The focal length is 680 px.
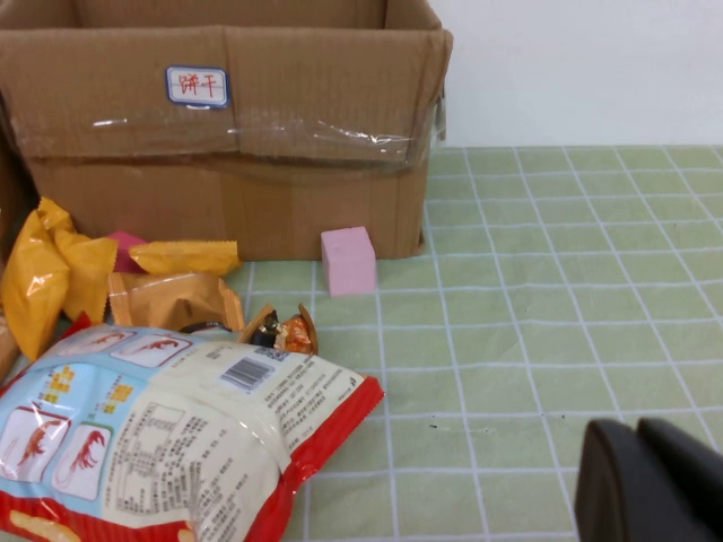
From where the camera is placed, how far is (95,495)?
34.8 centimetres

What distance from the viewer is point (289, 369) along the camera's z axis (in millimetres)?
374

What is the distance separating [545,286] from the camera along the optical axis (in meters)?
0.54

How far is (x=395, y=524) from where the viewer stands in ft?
1.26

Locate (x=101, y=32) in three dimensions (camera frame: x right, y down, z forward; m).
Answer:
(-0.155, -0.153, 0.416)

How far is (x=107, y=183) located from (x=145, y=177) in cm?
2.7

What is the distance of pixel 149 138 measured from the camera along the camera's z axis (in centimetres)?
46.5

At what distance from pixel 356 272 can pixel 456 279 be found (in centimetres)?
8.3

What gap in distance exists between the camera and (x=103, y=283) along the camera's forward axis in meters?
0.48

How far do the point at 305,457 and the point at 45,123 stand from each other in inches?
11.07

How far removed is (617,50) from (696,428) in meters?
0.36

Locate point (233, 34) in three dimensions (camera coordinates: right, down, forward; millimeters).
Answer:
(-76, -151, 415)

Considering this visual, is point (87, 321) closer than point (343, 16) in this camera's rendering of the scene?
Yes

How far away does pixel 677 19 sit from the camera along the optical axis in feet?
2.00

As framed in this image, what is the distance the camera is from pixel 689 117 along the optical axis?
2.215ft

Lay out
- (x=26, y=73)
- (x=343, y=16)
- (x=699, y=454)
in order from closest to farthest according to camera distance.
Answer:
(x=699, y=454), (x=26, y=73), (x=343, y=16)

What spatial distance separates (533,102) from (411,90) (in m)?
0.26

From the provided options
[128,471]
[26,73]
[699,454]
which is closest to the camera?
[699,454]

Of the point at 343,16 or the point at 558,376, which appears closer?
the point at 558,376

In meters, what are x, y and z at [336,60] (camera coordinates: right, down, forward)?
(-0.014, -0.140, 0.427)

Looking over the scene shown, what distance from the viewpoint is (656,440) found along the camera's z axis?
0.10m

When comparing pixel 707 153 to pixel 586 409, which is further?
pixel 707 153

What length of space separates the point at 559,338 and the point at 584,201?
0.18 m
